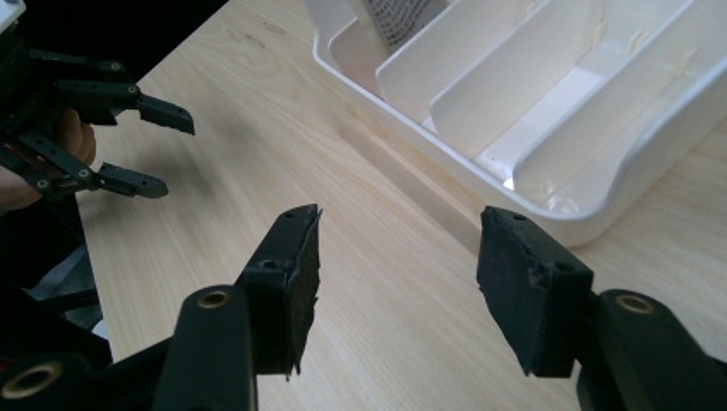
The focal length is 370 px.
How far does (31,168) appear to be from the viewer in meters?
0.239

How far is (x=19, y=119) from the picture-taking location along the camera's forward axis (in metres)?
0.238

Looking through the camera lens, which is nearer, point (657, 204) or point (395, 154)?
point (657, 204)

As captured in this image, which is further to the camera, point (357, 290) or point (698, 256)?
point (357, 290)

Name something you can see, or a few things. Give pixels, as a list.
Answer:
- tray [549, 209]

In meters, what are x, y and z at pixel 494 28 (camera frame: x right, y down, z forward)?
(0.087, -0.117, 0.244)

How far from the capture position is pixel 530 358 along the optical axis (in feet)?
0.245

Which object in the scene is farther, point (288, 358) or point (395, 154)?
point (395, 154)

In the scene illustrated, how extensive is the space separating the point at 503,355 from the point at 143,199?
340 millimetres

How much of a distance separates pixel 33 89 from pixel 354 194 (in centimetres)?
22.5

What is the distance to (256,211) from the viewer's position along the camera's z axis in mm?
289

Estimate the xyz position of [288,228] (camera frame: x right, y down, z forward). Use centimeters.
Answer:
(-1.7, 0.6, 8.8)

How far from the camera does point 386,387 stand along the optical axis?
0.625ft

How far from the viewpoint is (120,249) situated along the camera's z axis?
1.092 feet

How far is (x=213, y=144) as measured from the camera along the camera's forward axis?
35.3 centimetres

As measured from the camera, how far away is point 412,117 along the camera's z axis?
0.819 ft

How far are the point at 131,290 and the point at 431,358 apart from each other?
251mm

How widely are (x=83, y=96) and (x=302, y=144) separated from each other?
0.518 ft
